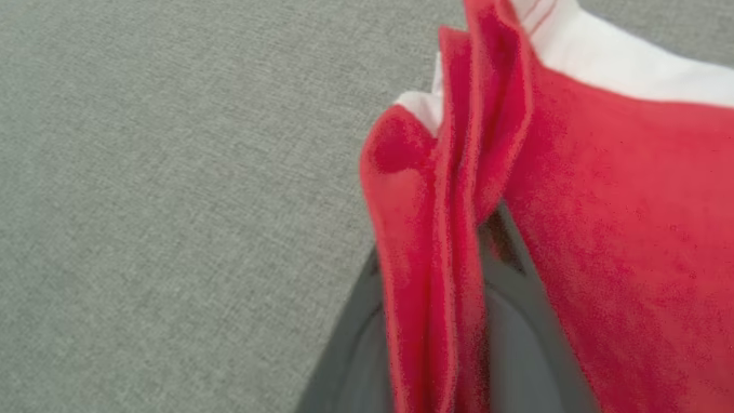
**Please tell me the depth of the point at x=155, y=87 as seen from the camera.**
24.8 cm

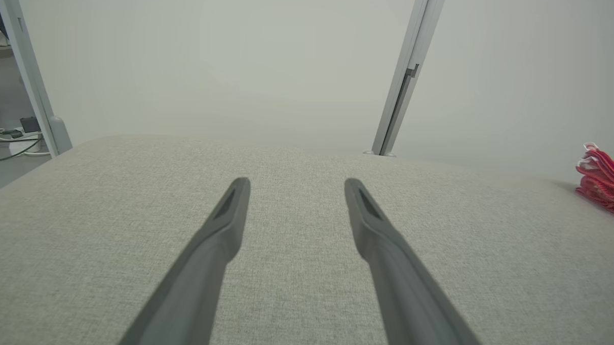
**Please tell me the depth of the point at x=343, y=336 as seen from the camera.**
17.9 cm

